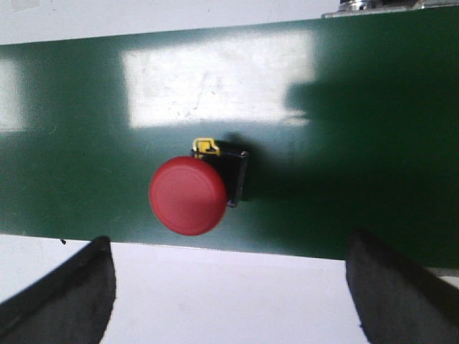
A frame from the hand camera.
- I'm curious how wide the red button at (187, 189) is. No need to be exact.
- 4 centimetres
